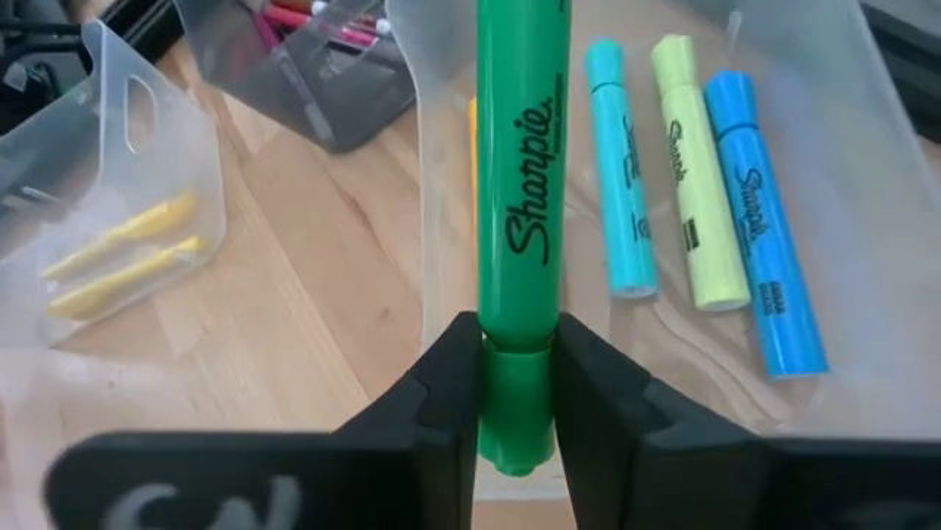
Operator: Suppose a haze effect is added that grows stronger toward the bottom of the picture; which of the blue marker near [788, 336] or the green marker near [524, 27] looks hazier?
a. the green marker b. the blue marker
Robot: b
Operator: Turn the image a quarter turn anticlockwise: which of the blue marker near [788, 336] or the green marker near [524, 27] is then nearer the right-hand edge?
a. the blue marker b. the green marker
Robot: a
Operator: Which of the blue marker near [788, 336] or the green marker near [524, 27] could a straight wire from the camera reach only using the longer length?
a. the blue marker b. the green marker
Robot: a
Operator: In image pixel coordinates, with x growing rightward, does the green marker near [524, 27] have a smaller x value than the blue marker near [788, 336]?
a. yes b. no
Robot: a
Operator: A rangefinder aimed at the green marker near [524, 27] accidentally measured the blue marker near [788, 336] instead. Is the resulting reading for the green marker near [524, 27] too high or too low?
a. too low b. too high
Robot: b
